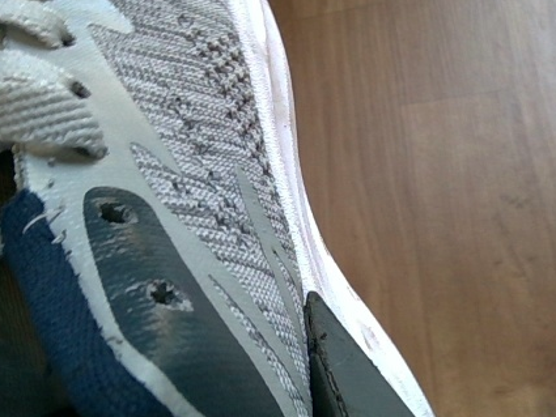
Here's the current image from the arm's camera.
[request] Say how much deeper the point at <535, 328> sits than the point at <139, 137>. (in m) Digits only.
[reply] 0.421
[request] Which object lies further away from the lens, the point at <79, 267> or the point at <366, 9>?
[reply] point at <366, 9>
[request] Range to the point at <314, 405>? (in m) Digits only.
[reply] 0.079
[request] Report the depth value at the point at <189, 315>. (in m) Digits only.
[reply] 0.063
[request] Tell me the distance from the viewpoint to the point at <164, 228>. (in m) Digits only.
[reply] 0.070
